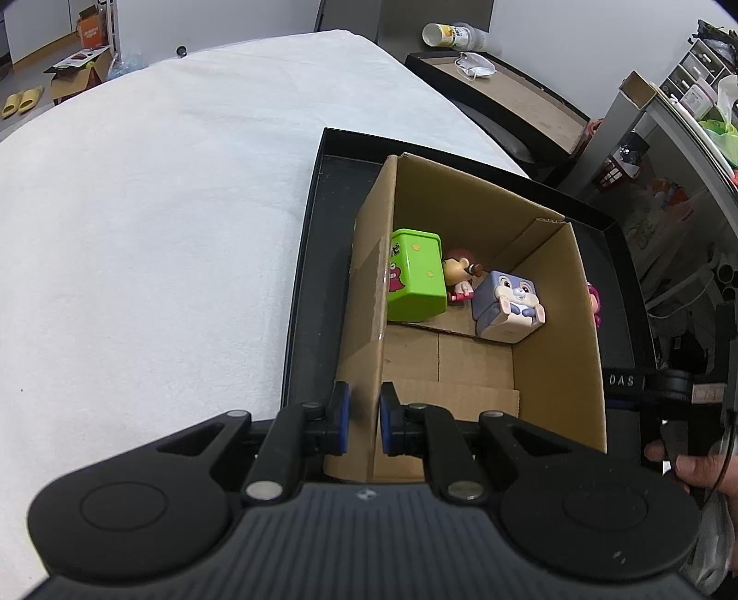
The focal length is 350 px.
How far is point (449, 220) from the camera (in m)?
0.247
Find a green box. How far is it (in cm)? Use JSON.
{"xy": [416, 297], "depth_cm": 21.8}
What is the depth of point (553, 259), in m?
0.243
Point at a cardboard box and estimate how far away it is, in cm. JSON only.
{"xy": [547, 380], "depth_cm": 22.9}
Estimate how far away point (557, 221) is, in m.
0.236
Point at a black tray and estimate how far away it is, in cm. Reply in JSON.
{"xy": [349, 161], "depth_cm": 33.5}
